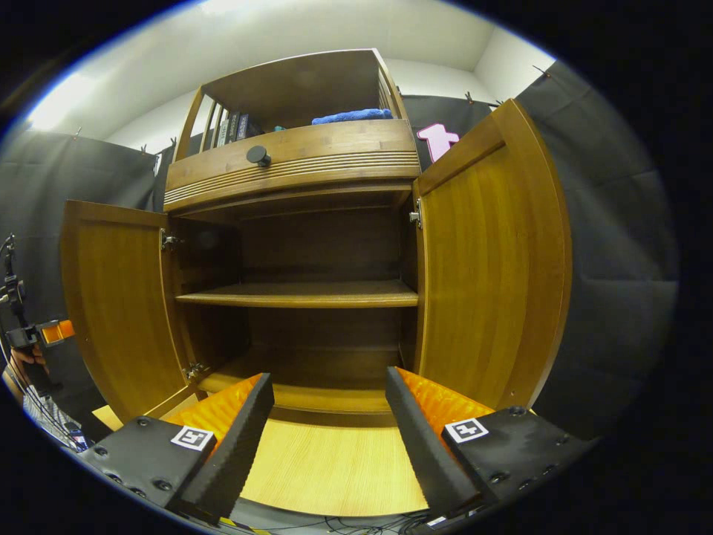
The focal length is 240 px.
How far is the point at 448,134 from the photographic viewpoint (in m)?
0.869

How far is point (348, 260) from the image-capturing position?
2.444ft

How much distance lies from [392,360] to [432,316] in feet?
1.262

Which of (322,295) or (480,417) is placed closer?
(480,417)

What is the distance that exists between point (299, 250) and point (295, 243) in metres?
0.031

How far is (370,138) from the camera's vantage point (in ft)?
1.235

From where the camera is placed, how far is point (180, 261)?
1.533ft

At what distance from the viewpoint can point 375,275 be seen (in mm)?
740

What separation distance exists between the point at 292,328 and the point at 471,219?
2.260 feet

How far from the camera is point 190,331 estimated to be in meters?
0.477

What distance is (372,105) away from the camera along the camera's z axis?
0.672m

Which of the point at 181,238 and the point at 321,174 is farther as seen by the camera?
the point at 181,238

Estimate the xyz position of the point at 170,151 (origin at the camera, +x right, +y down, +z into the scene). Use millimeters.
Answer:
(-1019, -781, 885)

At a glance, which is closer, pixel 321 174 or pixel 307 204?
pixel 321 174

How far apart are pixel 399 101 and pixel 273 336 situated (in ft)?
2.820

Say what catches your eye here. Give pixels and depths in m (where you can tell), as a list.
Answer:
- shoe cabinet (298, 171): 0.386 m
- desk (327, 469)

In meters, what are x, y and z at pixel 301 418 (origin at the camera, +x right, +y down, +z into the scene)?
(-0.123, 0.430, 0.472)

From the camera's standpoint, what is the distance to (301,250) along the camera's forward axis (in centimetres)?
75.1
